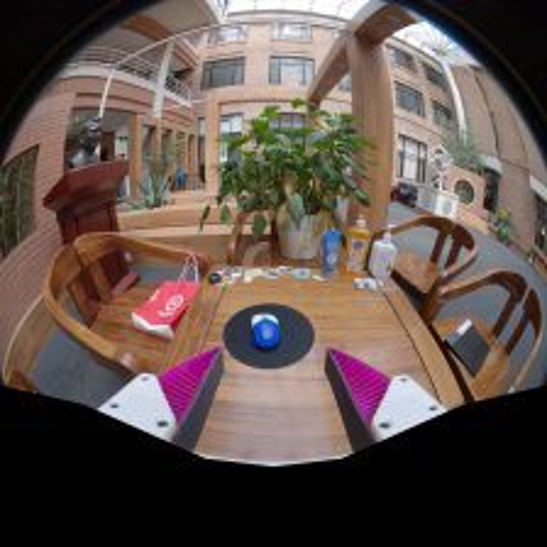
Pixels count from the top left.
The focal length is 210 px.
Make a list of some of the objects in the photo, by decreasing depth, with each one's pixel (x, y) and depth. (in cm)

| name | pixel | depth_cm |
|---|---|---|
| wooden chair | [264, 252] | 131.5 |
| wooden chair | [421, 277] | 106.0 |
| red shopping bag | [167, 306] | 76.5 |
| white pump bottle | [382, 260] | 68.8 |
| blue tube | [333, 238] | 67.5 |
| yellow bottle | [357, 238] | 65.4 |
| round black mat | [299, 335] | 48.5 |
| blue computer mouse | [264, 328] | 44.7 |

